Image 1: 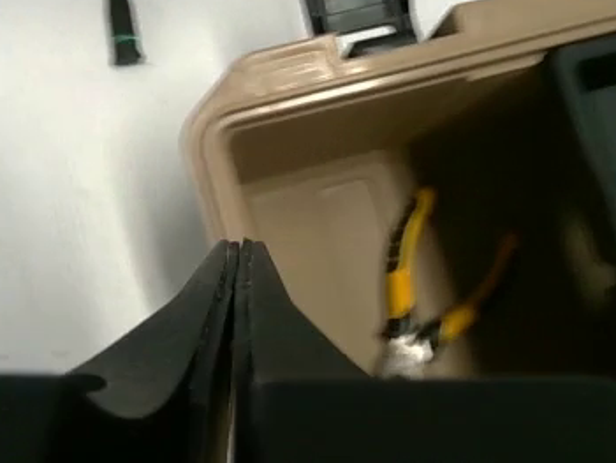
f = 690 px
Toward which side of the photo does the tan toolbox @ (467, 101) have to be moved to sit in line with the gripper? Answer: left
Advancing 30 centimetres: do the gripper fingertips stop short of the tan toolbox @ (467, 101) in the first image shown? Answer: no
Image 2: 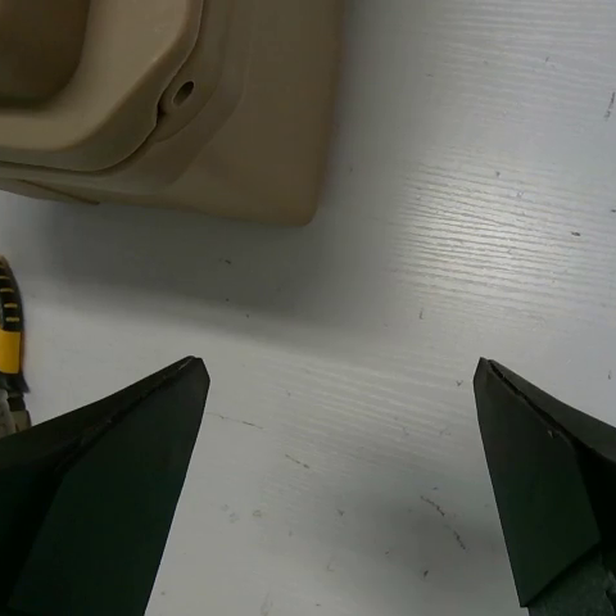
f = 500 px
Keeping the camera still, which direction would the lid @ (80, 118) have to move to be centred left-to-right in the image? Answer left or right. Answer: right
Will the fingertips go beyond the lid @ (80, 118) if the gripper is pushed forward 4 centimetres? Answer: yes
